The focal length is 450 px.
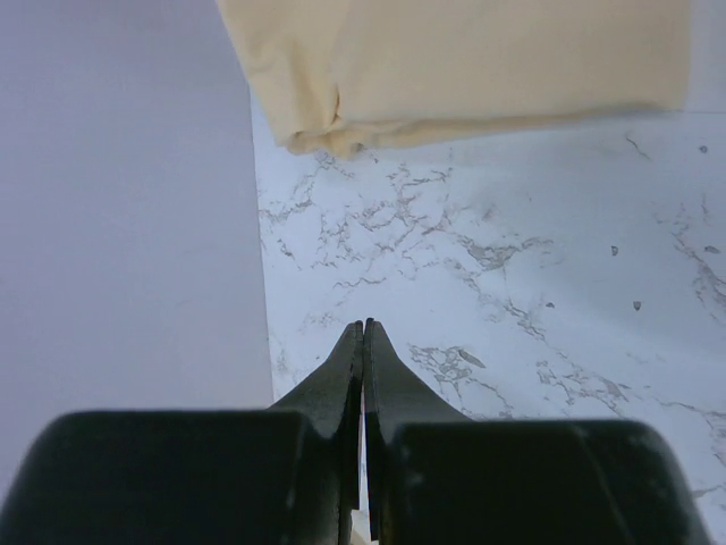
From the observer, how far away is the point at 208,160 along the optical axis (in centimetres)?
39.0

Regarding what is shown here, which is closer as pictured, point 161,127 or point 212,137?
point 161,127

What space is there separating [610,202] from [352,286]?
7.69 inches

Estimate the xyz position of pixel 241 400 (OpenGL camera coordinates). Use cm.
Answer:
(-14.1, -13.8, -48.8)

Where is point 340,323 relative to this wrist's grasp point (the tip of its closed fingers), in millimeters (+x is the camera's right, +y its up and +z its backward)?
(-21, -20, -208)

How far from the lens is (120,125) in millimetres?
340

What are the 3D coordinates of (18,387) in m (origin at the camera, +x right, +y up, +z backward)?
(-0.275, -0.089, -0.344)

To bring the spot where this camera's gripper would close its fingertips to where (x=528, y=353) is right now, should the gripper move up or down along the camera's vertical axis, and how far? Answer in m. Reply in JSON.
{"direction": "down", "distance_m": 0.021}

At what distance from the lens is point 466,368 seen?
10.06 inches

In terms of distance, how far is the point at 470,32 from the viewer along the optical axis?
0.620 ft

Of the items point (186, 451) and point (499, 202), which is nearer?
point (186, 451)

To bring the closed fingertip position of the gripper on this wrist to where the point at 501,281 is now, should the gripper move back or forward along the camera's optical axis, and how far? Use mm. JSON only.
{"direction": "forward", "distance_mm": 73}

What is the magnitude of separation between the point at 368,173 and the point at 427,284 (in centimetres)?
8.2

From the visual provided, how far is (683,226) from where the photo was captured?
0.508ft

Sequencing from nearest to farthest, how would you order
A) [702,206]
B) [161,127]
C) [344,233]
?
[702,206] < [344,233] < [161,127]

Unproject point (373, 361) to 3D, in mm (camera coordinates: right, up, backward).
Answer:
(1, -20, -104)

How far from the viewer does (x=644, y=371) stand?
0.579 feet

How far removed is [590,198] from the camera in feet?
0.586

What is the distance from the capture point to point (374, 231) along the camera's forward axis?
29.5 cm

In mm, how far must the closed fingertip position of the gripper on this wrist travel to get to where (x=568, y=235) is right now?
102

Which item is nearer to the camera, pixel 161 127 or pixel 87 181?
pixel 87 181

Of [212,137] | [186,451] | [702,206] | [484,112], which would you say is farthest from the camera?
[212,137]

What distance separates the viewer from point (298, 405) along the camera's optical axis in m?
0.079

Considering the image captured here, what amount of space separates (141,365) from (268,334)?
0.128 m

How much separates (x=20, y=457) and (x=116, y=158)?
0.255 meters

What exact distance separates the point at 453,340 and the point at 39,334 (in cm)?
31.8

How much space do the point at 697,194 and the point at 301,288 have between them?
304 mm
